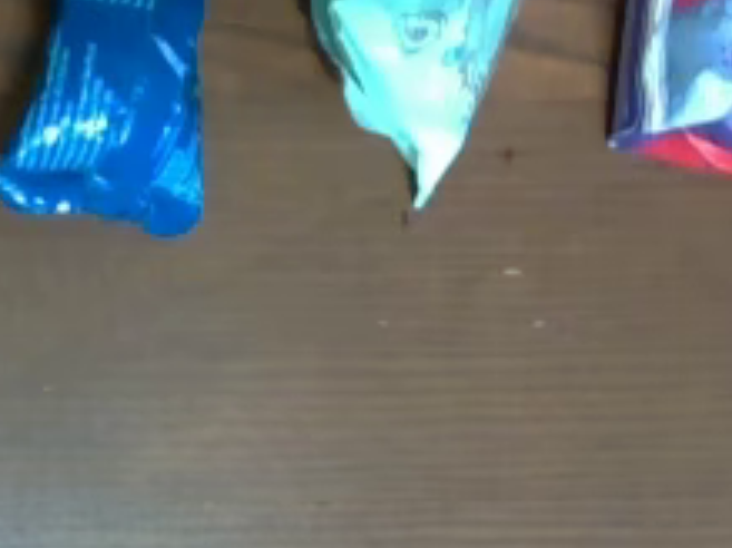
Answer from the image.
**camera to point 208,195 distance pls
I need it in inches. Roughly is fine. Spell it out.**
twelve inches

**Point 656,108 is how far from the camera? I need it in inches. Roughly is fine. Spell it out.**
thirteen inches

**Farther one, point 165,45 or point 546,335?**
point 546,335

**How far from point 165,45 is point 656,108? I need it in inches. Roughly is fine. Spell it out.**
six inches

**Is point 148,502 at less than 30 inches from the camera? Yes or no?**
yes

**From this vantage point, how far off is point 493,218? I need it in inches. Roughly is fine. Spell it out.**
fourteen inches

